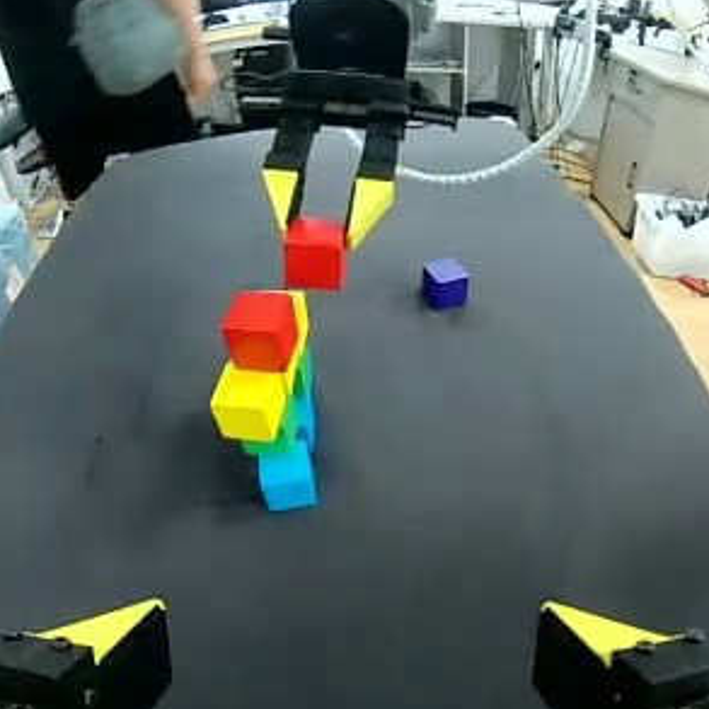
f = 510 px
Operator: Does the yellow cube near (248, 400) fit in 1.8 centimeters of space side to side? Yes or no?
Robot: No.
